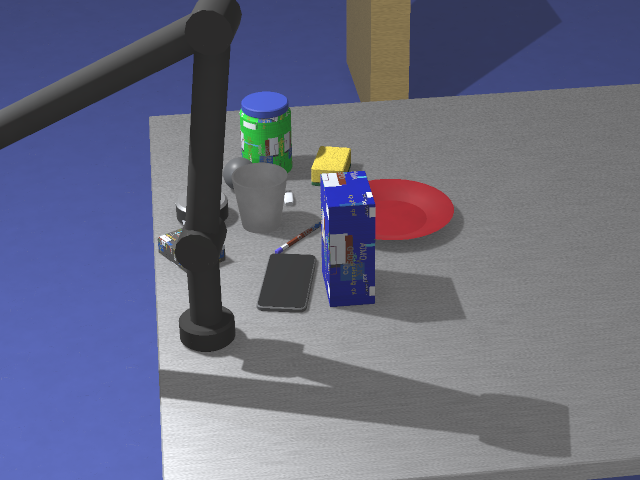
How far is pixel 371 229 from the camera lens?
1981 mm

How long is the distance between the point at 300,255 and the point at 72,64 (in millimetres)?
2643

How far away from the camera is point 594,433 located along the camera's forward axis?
1.78m

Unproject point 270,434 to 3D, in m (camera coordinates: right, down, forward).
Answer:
(-0.064, 0.251, 1.788)

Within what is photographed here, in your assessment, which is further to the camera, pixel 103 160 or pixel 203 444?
pixel 103 160

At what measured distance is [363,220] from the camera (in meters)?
1.97

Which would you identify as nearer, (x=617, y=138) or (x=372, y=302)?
(x=372, y=302)

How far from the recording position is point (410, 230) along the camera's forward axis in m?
2.22

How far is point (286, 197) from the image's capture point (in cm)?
231.2

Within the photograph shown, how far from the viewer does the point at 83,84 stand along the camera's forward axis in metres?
1.76

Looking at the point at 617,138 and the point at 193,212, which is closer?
the point at 193,212

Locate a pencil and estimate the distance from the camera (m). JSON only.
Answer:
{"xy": [298, 238], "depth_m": 2.201}

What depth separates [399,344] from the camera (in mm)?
1957

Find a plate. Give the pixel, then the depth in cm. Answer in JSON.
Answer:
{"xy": [408, 209], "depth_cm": 228.1}

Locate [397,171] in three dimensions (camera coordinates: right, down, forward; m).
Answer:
(0.135, -0.119, 2.405)

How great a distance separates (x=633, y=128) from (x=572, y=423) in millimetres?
894

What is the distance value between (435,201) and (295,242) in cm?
25.4

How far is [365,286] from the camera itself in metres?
2.03

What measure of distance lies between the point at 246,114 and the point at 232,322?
502 millimetres
